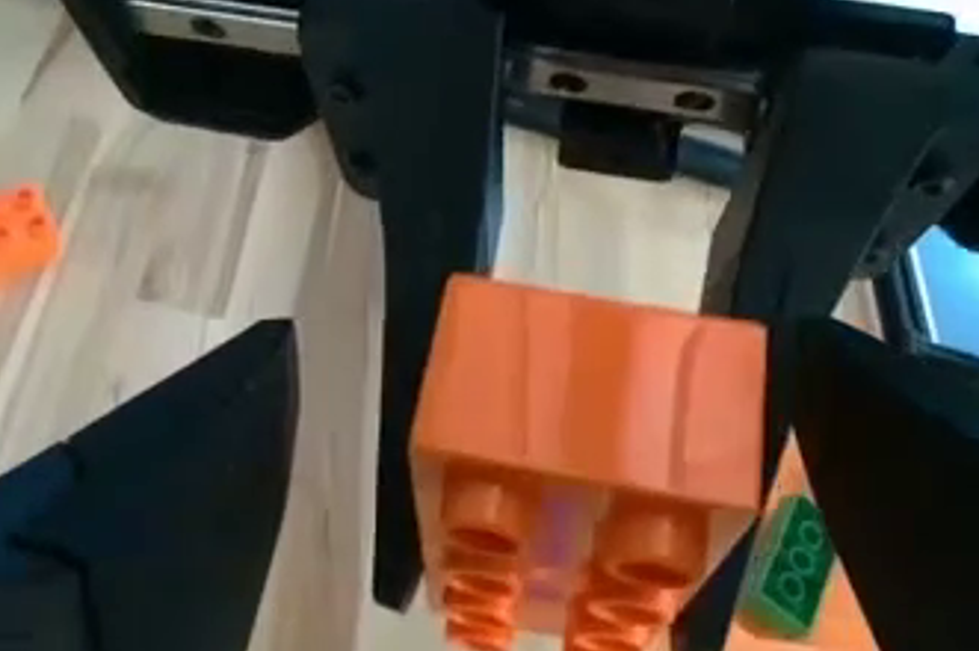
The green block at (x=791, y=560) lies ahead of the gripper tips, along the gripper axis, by 28.4 cm.
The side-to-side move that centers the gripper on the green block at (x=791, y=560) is 15.1 cm right.
